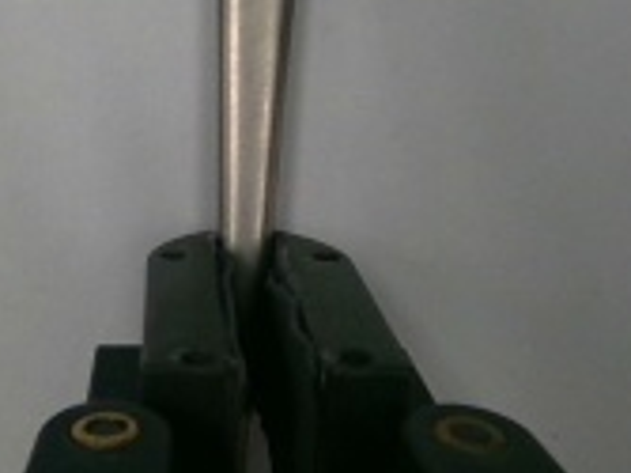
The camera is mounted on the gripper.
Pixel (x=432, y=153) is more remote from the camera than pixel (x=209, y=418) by 35 mm.
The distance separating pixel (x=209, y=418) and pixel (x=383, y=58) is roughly 52 mm.
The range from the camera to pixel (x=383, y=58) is 104 mm.
